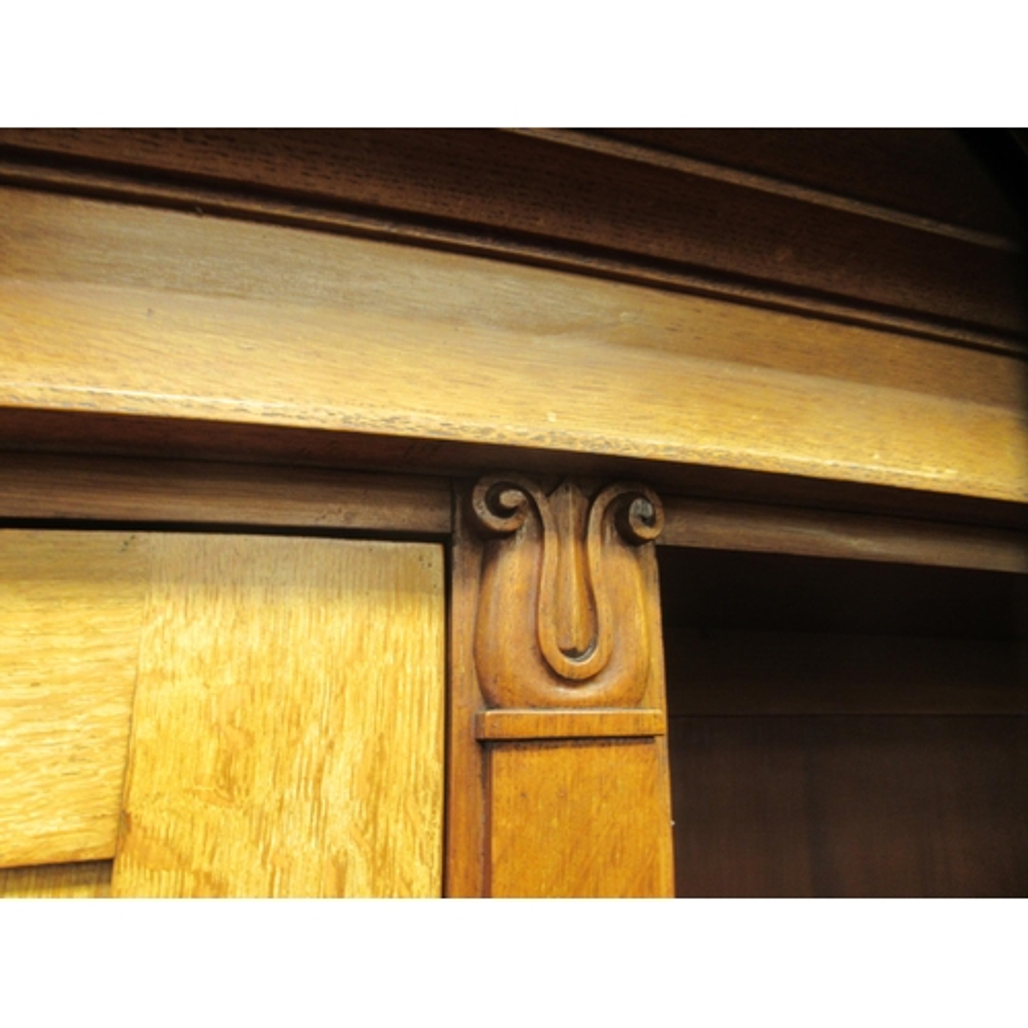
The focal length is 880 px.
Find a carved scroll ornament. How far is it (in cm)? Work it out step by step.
Pixel: (564, 593)
Edges: (564, 482), (564, 706)
Size in pixels = 706 − 482 = 224 px
Physical size ≈ 7.2 cm
Distance = focal length × physical size / size in pixels = 880 × 7.2 / 224 = 28.3 cm
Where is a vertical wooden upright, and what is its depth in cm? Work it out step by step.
Pixel: (558, 691)
Edges: (558, 486), (562, 893)
Size in pixels = √((562 − 558)² + (893 − 486)²) = 407 px
Physical size ≈ 12.7 cm
Distance = focal length × physical size / size in pixels = 880 × 12.7 / 407 = 27.5 cm
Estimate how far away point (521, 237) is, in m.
0.30
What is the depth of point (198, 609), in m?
0.26
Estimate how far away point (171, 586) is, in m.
0.26
